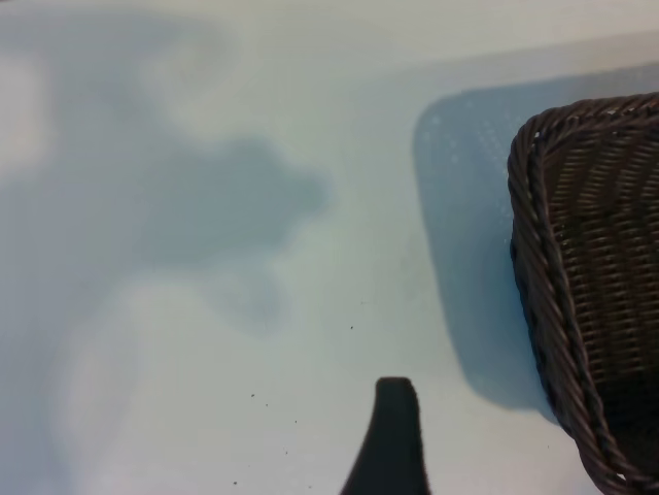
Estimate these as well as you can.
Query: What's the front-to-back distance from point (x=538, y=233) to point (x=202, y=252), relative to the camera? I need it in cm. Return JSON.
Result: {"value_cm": 6.4}
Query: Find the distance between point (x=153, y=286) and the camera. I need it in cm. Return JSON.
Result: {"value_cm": 28.2}
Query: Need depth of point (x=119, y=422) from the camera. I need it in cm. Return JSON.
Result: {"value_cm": 26.5}
